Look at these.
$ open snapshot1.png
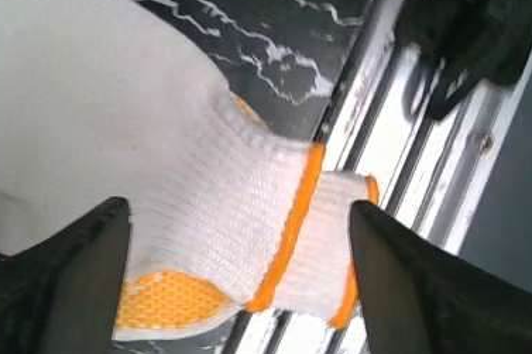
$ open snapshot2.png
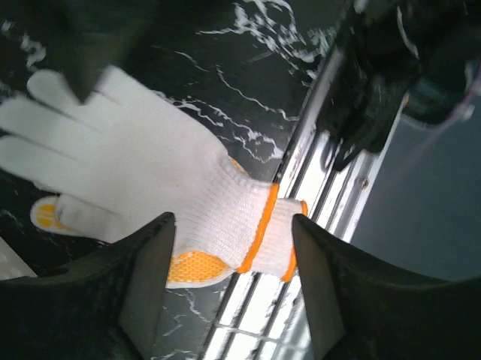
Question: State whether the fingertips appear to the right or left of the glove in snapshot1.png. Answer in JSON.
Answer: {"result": "right"}

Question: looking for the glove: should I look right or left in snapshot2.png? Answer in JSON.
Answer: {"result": "left"}

